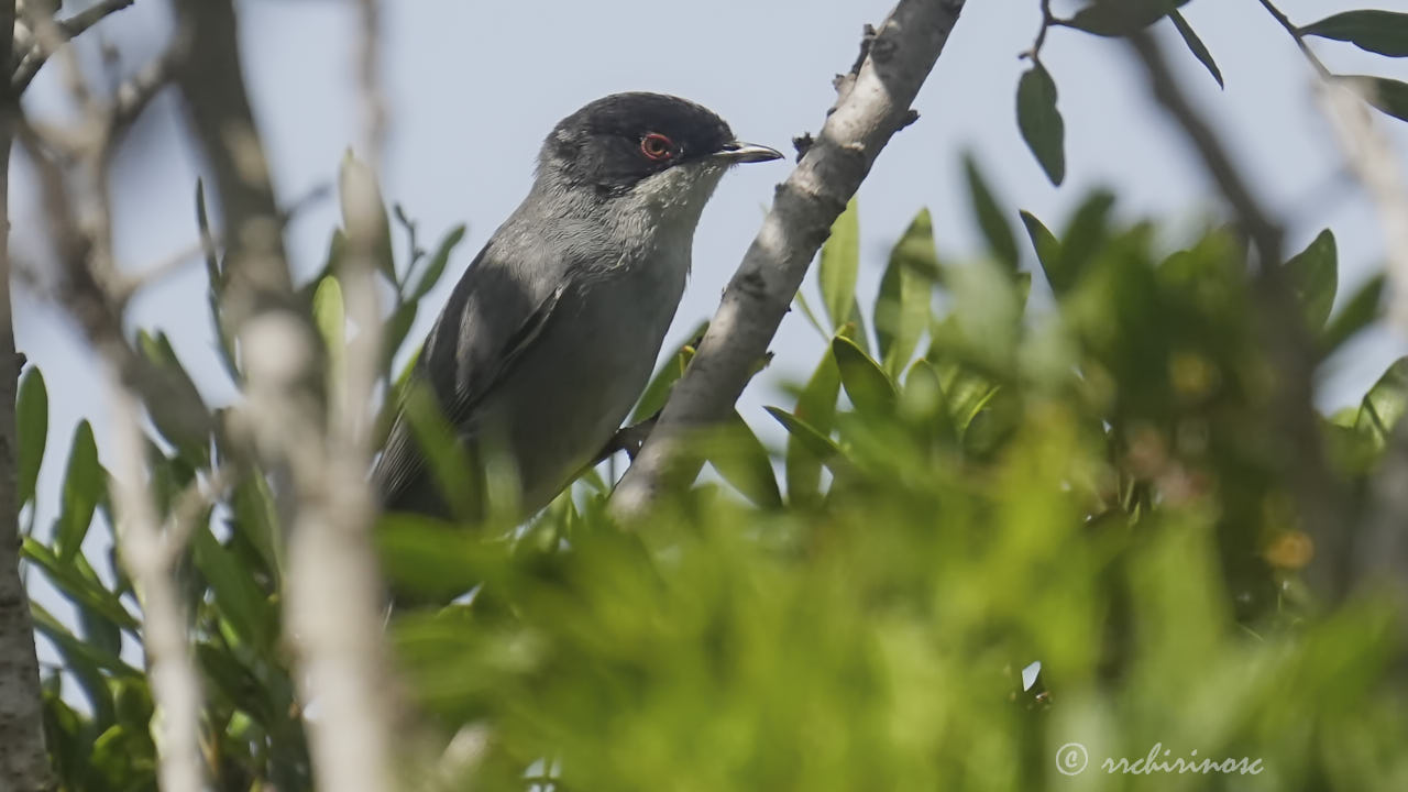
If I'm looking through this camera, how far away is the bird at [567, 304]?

0.393 metres.

